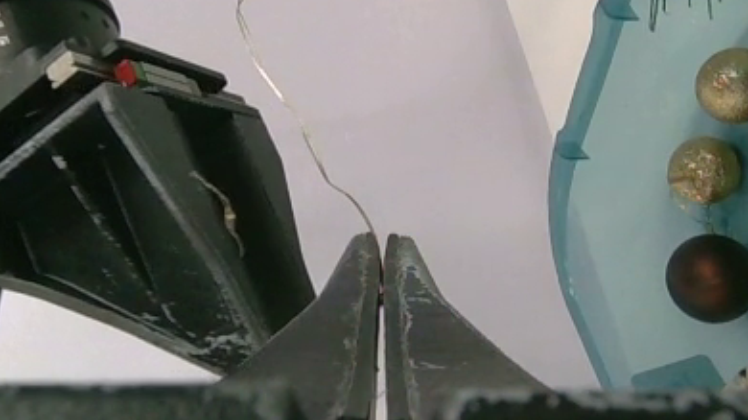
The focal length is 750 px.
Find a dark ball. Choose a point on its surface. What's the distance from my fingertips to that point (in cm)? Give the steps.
Where the fingertips would meet: pixel (386, 250), depth ≈ 14.9 cm
Dark ball: pixel (716, 275), depth ≈ 39.1 cm
Forward = object depth − fingertip depth = 39.1 − 14.9 = 24.2 cm
Right of the fingertips ≈ 17.0 cm
Down from the fingertips ≈ 4.2 cm
Straight-line distance = √(forward² + right² + down²) = √(24.2² + 17.0² + 4.2²) = 29.9 cm
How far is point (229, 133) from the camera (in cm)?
23.0
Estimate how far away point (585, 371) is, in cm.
58.2
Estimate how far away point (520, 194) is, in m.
0.649
